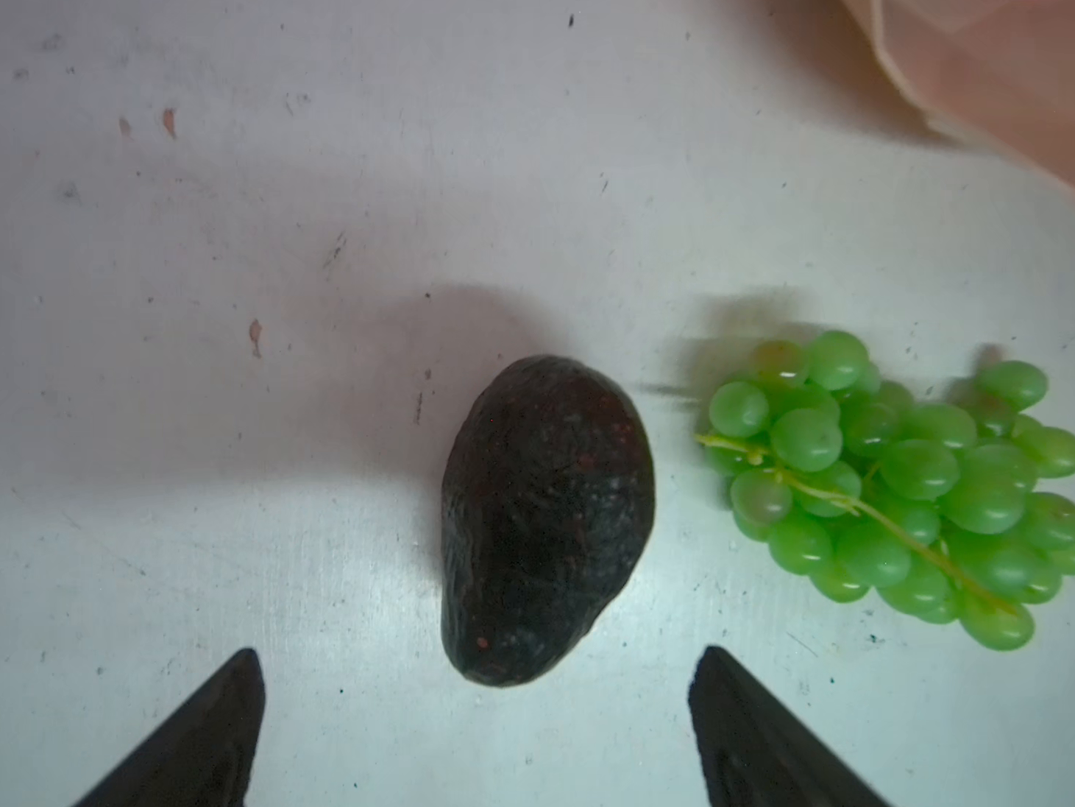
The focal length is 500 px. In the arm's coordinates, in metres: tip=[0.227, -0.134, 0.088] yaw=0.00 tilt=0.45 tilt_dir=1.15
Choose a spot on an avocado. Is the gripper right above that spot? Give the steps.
Avocado: at (550, 479)
Spot straight below the gripper: (434, 579)
Gap right in the image ≈ 0.026 m
Gap up in the image ≈ 0.031 m
Image right, in the arm's axes = (cos(yaw), sin(yaw)) = (cos(0.00), sin(0.00)) = (1.000, 0.000)
Image up, in the arm's axes = (-sin(yaw), cos(yaw)) = (0.000, 1.000)
Move = gap right × image right + gap up × image up = 0.026 × (1.000, 0.000) + 0.031 × (0.000, 1.000) = (0.026, 0.031) m
Target = tip + move = (0.227, -0.134) + (0.026, 0.031) = (0.253, -0.103) m
Distance to move = √(0.026² + 0.031²) = 0.040 m
Lined up (within 0.02 m)? 0.040 ≥ 0.02, so no
